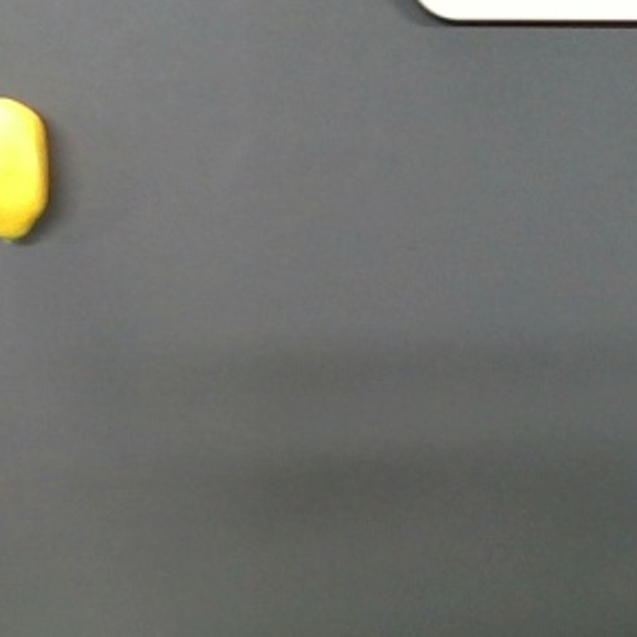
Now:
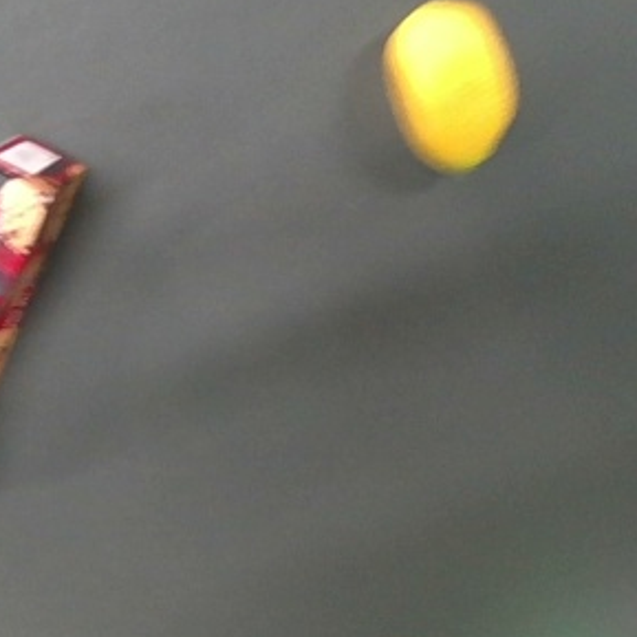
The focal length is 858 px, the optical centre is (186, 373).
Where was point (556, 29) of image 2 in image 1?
[114, 162]
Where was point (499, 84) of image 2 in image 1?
[37, 183]
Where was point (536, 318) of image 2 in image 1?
[49, 387]
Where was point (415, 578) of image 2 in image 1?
out of view
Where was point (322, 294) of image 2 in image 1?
out of view
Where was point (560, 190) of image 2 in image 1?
[91, 289]
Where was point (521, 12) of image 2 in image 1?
[91, 137]
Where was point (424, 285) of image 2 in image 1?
out of view
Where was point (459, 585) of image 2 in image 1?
out of view
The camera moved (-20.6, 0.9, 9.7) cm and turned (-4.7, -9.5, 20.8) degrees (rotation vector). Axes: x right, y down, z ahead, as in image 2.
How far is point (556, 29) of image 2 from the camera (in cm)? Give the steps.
In image 1: (114, 162)
Lens distortion: small
Without the rotation = (114, 162) rotated by (4.7, 9.5, -20.8) degrees = (169, 104)
Shift in x = 169 - 556 = -387 px
Pixels from centre = 169 - 186 = -17 px
Depth = (focal length · move right - pixels from centre · move ahead) / shift = (858 · (-20.6) - (-17) · 9.7) / (-387) = (-17674.8 - (-164.9)) / (-387) = -17509.9 / (-387) = 45.2 cm
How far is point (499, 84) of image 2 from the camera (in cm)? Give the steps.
In image 1: (37, 183)
Lens distortion: small
Without the rotation = (37, 183) rotated by (4.7, 9.5, -20.8) degrees = (106, 154)
Shift in x = 106 - 499 = -393 px
Pixels from centre = 106 - 186 = -80 px
Depth = (focal length · move right - pixels from centre · move ahead) / shift = (858 · (-20.6) - (-80) · 9.7) / (-393) = (-17674.8 - (-776)) / (-393) = -16898.8 / (-393) = 43.0 cm
